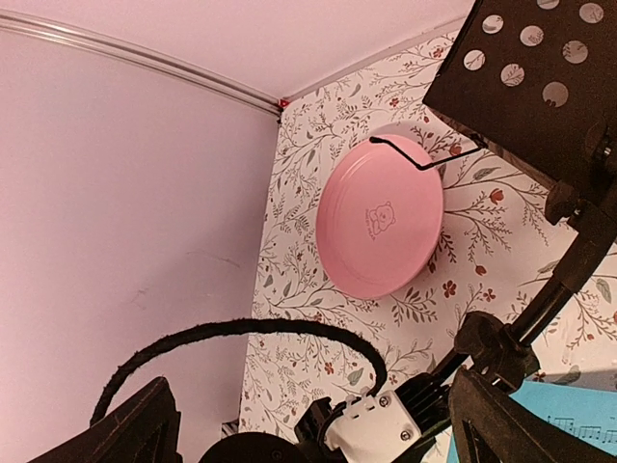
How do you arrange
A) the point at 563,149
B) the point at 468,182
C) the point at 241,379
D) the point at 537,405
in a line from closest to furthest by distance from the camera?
the point at 563,149 < the point at 537,405 < the point at 468,182 < the point at 241,379

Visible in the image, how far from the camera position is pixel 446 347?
0.301 meters

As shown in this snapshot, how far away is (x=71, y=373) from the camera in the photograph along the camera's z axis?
0.456m

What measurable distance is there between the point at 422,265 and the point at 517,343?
170mm

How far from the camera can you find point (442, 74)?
26.7 centimetres

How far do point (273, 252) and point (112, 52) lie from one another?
498mm

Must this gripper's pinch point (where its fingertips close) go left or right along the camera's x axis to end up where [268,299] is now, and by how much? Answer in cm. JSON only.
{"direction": "left", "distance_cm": 7.5}

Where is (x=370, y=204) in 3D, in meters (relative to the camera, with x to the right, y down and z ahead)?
(0.078, -0.032, 0.414)

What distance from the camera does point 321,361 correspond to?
0.441 m

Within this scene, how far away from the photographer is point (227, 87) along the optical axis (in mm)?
631

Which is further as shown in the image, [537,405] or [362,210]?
[362,210]

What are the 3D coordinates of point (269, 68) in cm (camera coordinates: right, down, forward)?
(-7.6, -30.5, 56.7)

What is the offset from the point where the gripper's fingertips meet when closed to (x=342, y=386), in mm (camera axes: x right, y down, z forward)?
(42, 154, 306)

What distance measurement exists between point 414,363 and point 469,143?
9.71 inches

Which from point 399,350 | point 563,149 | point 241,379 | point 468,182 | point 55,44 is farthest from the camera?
point 241,379

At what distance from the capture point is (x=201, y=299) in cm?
62.6

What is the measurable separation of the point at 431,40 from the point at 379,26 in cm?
8.3

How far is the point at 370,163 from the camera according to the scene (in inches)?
16.63

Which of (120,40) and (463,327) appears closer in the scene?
(463,327)

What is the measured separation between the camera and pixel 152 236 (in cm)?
56.8

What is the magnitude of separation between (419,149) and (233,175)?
0.434 metres

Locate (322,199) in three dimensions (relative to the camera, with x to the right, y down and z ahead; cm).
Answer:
(1.8, -4.4, 46.8)

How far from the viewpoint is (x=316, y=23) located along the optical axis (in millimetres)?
424

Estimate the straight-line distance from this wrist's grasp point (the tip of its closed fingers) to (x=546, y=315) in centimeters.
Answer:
15.0

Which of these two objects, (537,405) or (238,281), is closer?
(537,405)

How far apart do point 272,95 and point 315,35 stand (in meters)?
0.237

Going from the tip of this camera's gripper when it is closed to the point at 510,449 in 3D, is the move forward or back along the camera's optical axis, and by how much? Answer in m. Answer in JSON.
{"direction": "back", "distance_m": 0.035}
